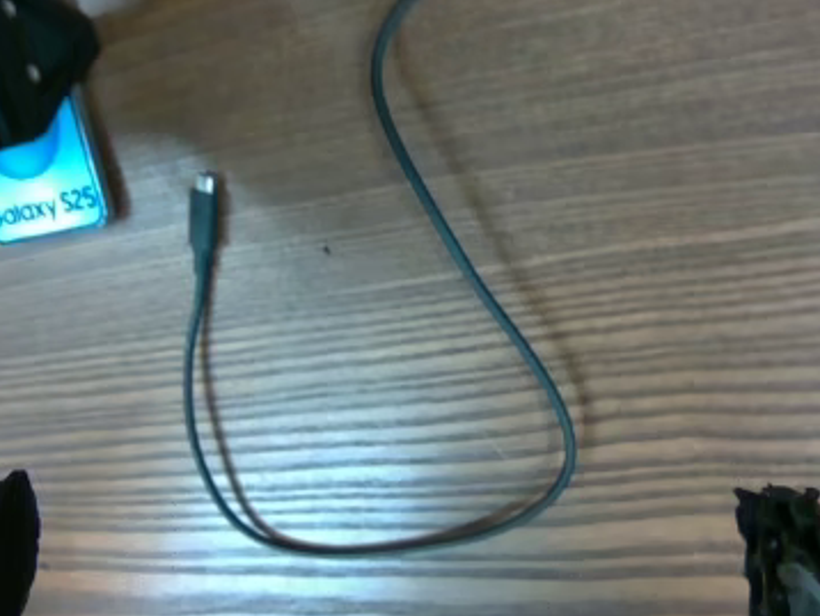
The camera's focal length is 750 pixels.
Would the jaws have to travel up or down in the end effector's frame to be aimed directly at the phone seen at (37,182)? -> down
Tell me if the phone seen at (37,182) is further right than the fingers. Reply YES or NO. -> NO
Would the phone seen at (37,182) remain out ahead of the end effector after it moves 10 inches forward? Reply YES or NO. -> NO
